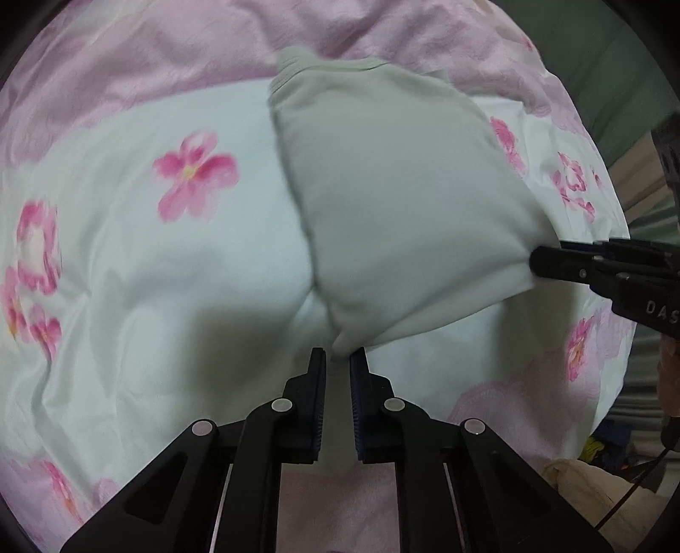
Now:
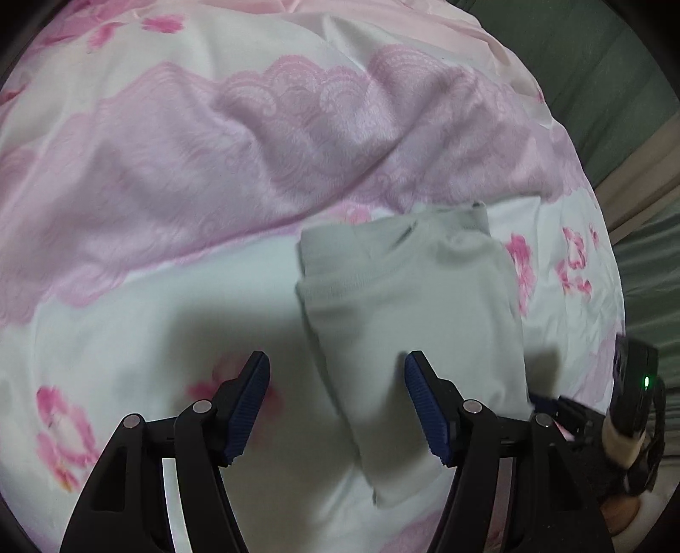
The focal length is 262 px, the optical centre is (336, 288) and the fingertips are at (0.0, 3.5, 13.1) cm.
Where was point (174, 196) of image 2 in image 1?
[190, 47]
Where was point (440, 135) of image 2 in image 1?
[404, 23]
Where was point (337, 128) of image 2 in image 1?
[316, 9]
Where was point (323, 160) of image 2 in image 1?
[304, 29]
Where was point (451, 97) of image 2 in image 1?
out of view
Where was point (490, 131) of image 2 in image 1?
[450, 26]
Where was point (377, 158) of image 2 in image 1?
[349, 32]
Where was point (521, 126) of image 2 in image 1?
[487, 33]
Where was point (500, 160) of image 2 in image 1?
[466, 50]
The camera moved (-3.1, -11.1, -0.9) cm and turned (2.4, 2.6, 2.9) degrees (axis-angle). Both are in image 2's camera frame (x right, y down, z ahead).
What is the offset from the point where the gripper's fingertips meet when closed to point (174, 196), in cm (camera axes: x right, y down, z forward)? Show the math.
Same point in image 1: (190, 47)
Lens distortion: too large to triangulate
Estimated depth ~ 11.1 cm
Right of the camera ~ -8.4 cm
Down from the camera ~ -4.8 cm
Offset = (right, down, depth) - fingertips = (-8.4, -4.8, 11.1) - (0.0, 3.5, 13.1) = (-8.4, -8.3, -2.0) cm
Is that point where the fingertips would close? no
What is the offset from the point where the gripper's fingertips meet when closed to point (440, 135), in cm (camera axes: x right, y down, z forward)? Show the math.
Same point in image 1: (404, 23)
Lens distortion: too large to triangulate
Estimated depth ~ 14.3 cm
Right of the camera ~ 7.0 cm
Down from the camera ~ -10.2 cm
Offset = (right, down, depth) - fingertips = (7.0, -10.2, 14.3) - (0.0, 3.5, 13.1) = (7.0, -13.7, 1.2) cm
Is that point where the fingertips would close? no
